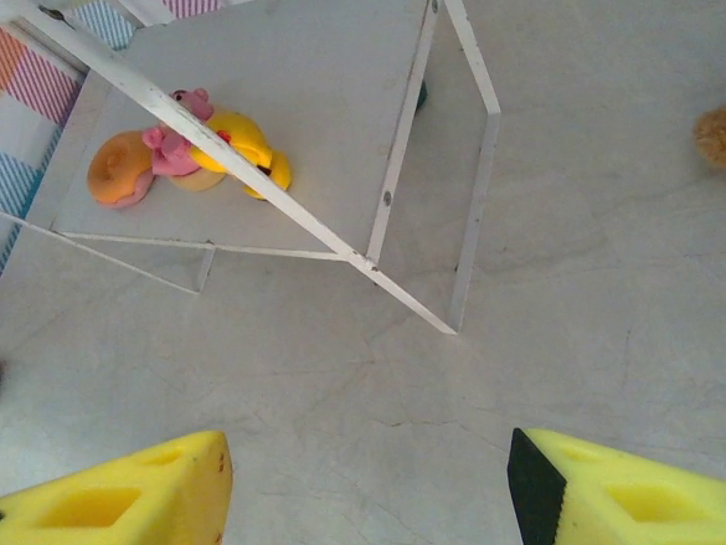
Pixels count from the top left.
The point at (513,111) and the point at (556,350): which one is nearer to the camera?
The point at (556,350).

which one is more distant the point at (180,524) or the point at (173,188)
The point at (173,188).

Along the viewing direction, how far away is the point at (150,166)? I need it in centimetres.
33.6 cm.

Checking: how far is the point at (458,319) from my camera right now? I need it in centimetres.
38.0 cm.

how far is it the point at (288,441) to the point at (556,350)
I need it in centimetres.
22.9 cm.

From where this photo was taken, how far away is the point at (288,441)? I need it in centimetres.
41.3 cm.

